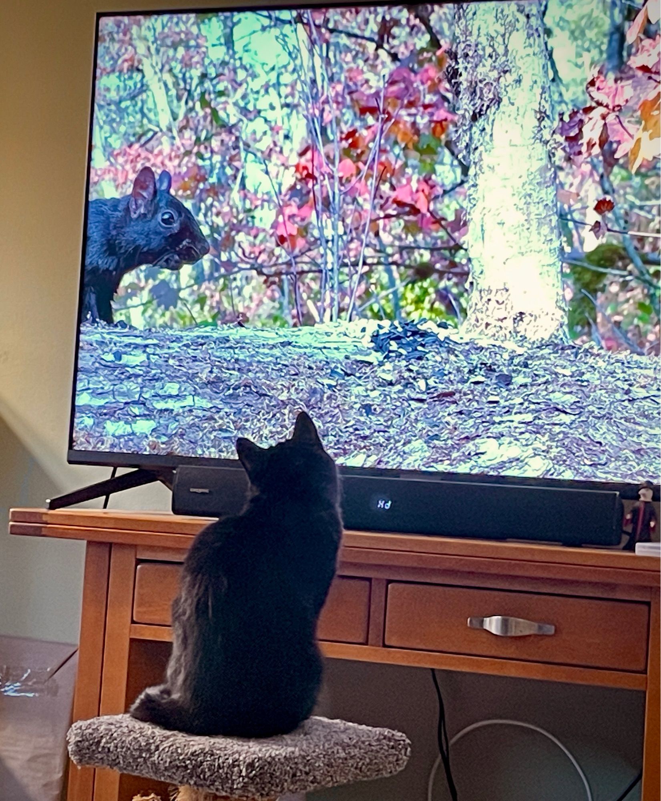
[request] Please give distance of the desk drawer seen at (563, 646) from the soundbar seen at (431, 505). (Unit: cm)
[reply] It's about 31.8 centimeters.
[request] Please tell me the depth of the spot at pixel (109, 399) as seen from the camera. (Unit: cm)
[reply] Maybe 259.2 centimeters.
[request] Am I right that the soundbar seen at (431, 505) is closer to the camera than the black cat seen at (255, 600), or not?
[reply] No
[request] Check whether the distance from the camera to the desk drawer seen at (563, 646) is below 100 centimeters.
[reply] No
